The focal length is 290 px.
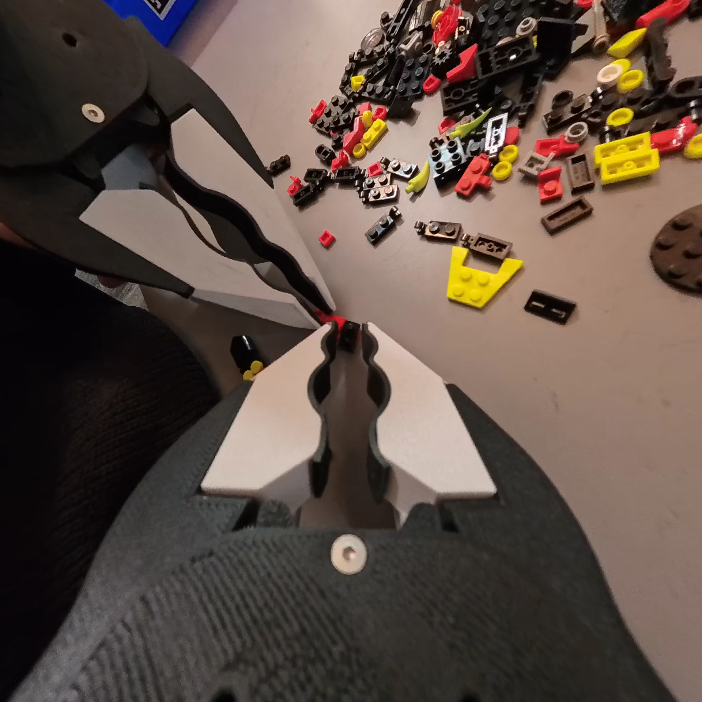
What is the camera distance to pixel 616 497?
4.02 inches

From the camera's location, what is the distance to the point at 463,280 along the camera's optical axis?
0.137m

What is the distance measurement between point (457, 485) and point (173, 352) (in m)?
0.209

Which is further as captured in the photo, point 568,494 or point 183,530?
point 568,494

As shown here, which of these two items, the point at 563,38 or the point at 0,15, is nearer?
the point at 0,15

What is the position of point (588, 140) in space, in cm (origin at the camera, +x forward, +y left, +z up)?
(12.5, -10.1, 8.9)

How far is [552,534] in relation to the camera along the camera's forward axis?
56mm

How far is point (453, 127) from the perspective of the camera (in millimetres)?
152

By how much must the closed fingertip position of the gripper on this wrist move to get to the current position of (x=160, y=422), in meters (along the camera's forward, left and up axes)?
(0.029, 0.118, -0.058)

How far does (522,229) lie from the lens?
13.2cm

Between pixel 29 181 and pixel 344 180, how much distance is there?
0.139 meters

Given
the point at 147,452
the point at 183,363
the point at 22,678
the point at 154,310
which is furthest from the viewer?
the point at 154,310

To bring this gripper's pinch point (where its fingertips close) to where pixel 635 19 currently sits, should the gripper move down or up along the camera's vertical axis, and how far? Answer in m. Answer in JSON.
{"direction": "up", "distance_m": 0.122}

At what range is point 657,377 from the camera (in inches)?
4.04

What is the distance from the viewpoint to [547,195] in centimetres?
12.7

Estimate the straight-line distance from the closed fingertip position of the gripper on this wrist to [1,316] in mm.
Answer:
226

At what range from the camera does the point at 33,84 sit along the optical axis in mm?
91

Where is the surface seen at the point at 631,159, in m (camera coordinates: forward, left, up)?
(0.113, -0.107, 0.073)

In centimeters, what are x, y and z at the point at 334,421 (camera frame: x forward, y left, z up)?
(15.8, 0.9, -3.8)

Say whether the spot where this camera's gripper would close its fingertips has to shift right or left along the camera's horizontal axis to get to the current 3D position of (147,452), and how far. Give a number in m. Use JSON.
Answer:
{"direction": "left", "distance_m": 0.121}

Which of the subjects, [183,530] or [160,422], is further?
[160,422]

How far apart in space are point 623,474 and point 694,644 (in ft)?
0.157

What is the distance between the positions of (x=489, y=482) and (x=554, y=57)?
0.186 m

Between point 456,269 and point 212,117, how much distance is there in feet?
0.405

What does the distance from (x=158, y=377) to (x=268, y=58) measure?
274 mm

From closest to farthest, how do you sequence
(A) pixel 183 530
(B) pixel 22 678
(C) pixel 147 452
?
1. (A) pixel 183 530
2. (B) pixel 22 678
3. (C) pixel 147 452

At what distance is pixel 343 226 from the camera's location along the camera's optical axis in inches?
7.05
